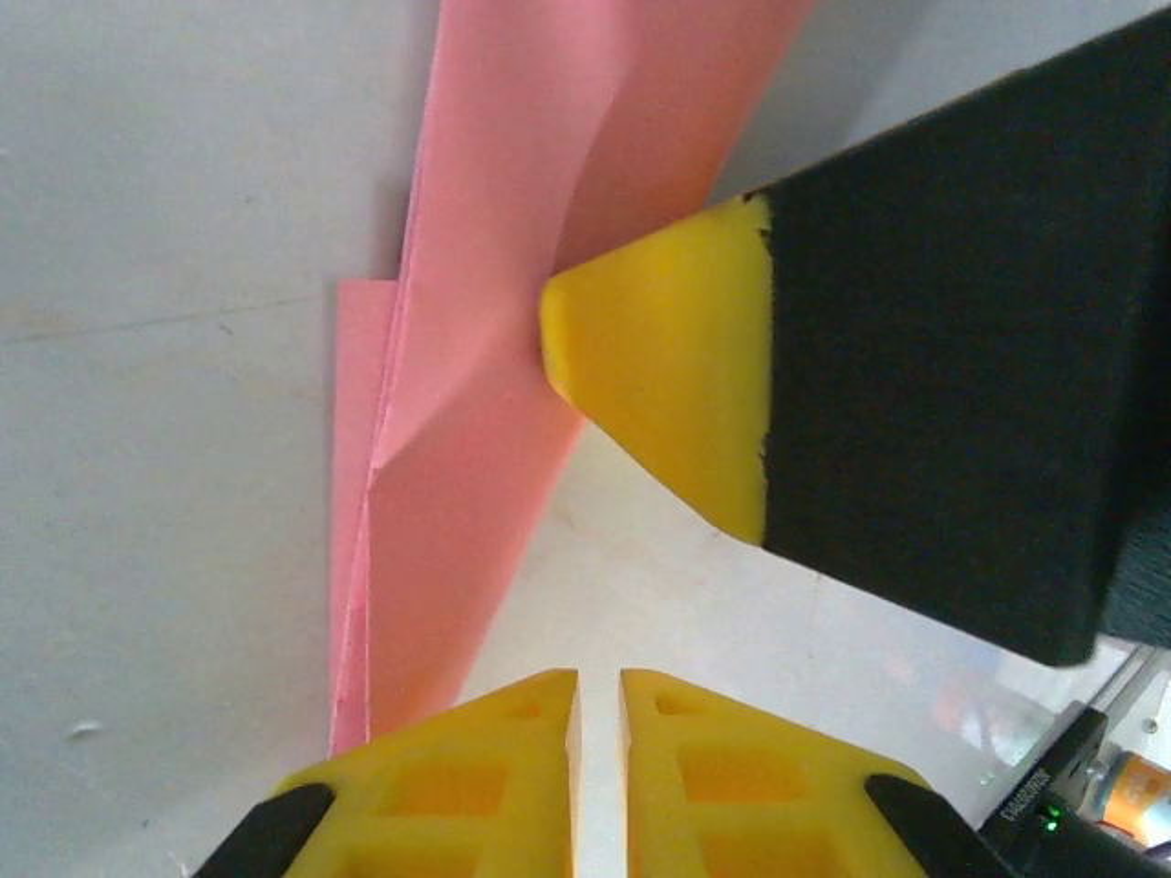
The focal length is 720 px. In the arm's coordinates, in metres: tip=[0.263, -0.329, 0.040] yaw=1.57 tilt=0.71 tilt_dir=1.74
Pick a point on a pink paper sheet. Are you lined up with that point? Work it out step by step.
Pink paper sheet: pixel (582, 119)
Where the gripper would land if lowered straight down: (501, 629)
Error right in the picture ≈ 0.016 m
Error up in the picture ≈ 0.072 m
Picture right, in the arm's axes = (cos(yaw), sin(yaw)) = (cos(1.57), sin(1.57)) = (0.001, 1.000)
Picture up, in the arm's axes = (-sin(yaw), cos(yaw)) = (-1.000, 0.001)
Move = error right × picture right + error up × picture up = 0.016 × (0.001, 1.000) + 0.072 × (-1.000, 0.001) = (-0.072, 0.016) m
Goal = tip + move = (0.263, -0.329) + (-0.072, 0.016) = (0.191, -0.313) m
Length of the move = √((-0.072)² + 0.016²) = 0.074 m
Lined up (within 0.02 m)? 0.074 ≥ 0.02, so no
